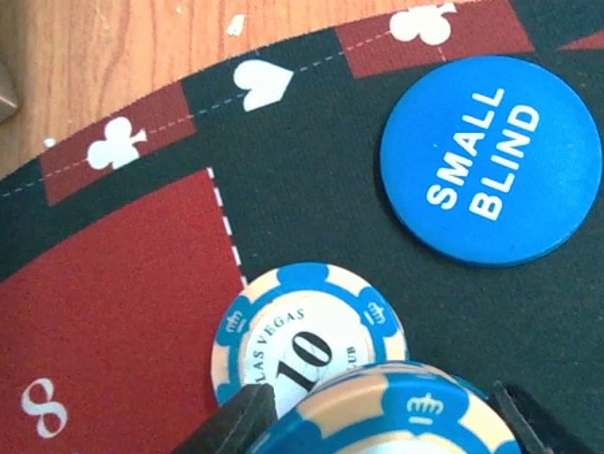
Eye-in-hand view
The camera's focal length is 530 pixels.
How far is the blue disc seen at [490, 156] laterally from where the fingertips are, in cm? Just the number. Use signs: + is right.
+2.4
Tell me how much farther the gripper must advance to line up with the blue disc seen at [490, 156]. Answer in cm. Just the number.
4.0
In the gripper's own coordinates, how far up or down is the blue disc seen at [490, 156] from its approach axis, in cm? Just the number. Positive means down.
-3.7
